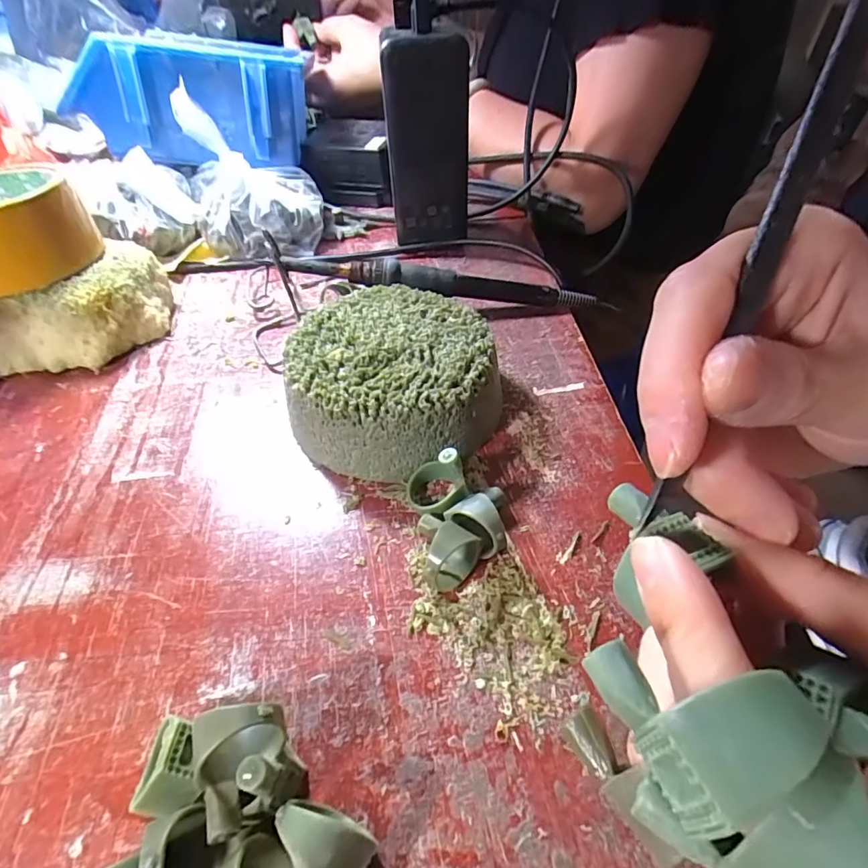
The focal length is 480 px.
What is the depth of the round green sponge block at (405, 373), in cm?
24.4
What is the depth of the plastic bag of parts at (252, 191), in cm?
36.6
